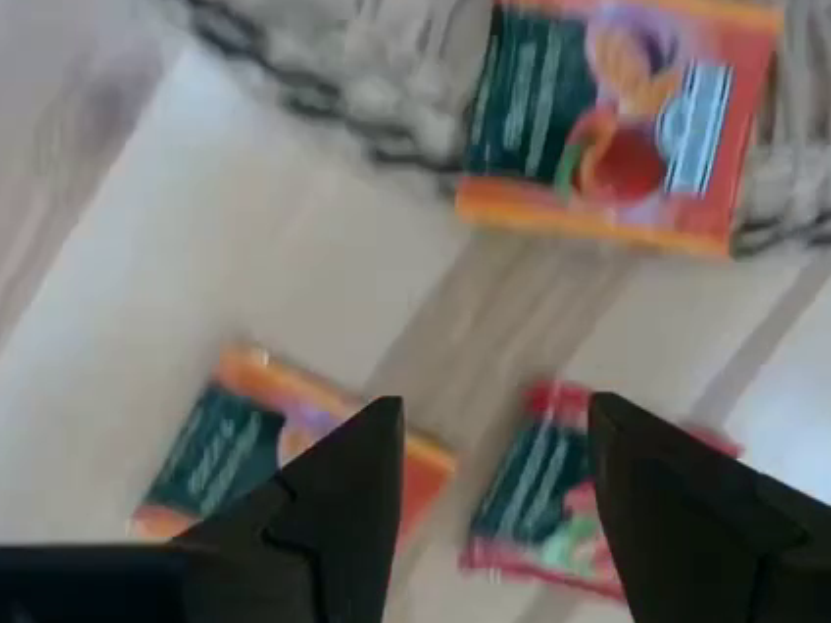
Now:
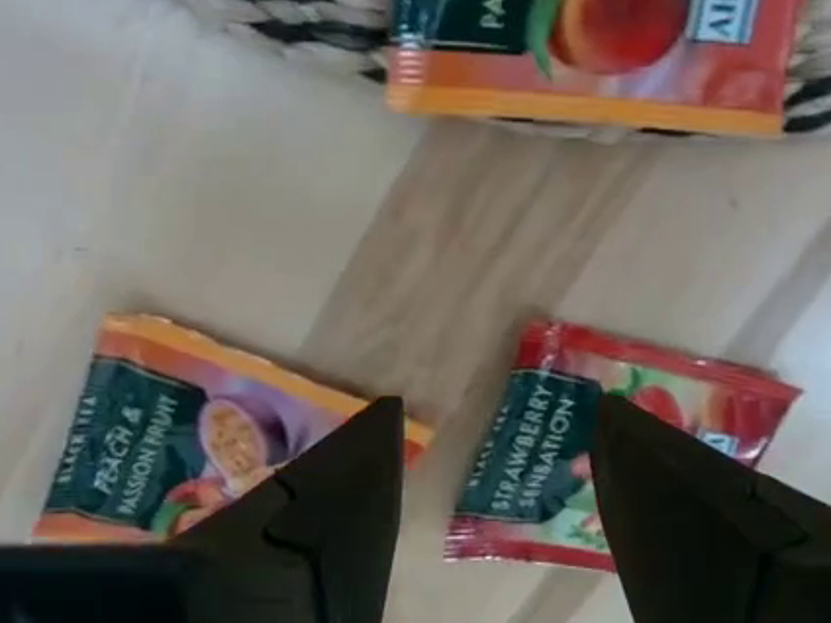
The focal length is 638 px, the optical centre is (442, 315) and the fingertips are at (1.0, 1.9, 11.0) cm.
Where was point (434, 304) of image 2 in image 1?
[467, 362]
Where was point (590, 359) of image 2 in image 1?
[584, 409]
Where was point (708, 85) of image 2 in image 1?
[677, 218]
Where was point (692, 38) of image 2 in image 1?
[668, 186]
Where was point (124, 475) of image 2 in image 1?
[212, 479]
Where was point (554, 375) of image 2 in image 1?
[555, 421]
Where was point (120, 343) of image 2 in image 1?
[229, 375]
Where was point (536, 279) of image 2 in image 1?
[545, 349]
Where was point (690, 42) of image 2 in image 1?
[666, 189]
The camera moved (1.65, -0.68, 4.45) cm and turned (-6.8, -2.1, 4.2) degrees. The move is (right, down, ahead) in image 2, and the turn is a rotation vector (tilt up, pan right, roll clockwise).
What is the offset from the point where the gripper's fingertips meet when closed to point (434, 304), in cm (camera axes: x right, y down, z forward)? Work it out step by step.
Same point in image 1: (467, 362)
Lens distortion: small
Without the rotation = (467, 362) rotated by (6.8, 2.1, -4.2) degrees = (491, 283)
Parallax in x = 491 - 434 = 57 px
Pixels from centre = 491 - 442 = 49 px
Depth = (focal length * move right - pixels from centre * move ahead) / parallax = (638 * 1.65 - 49 * 4.45) / 57 = (1052.7 - 218.05) / 57 = 834.65 / 57 = 14.6 cm
Right of the camera = (x - centre x) * depth / focal length = (434 - 442) * 14.6 / 638 = -0.2 cm
Down from the camera = (y - centre y) * depth / focal length = (304 - 315) * 14.6 / 638 = -0.3 cm
From the fingertips = (right, down, depth) - fingertips = (-0.2, -0.3, 14.6) - (1.0, 1.9, 11.0) = (-1.2, -2.2, 3.6) cm
Between the fingers? no
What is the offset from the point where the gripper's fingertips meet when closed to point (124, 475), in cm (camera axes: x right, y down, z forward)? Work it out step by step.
Same point in image 1: (212, 479)
Lens distortion: small
Without the rotation = (212, 479) rotated by (6.8, 2.1, -4.2) degrees = (253, 414)
Parallax in x = 253 - 124 = 129 px
Pixels from centre = 253 - 442 = -189 px
Depth = (focal length * move right - pixels from centre * move ahead) / parallax = (638 * 1.65 - (-189) * 4.45) / 129 = (1052.7 - (-841.05)) / 129 = 1893.75 / 129 = 14.7 cm
Right of the camera = (x - centre x) * depth / focal length = (124 - 442) * 14.7 / 638 = -7.3 cm
Down from the camera = (y - centre y) * depth / focal length = (475 - 315) * 14.7 / 638 = 3.7 cm
From the fingertips = (right, down, depth) - fingertips = (-7.3, 3.7, 14.7) - (1.0, 1.9, 11.0) = (-8.3, 1.8, 3.7) cm
Between the fingers? no
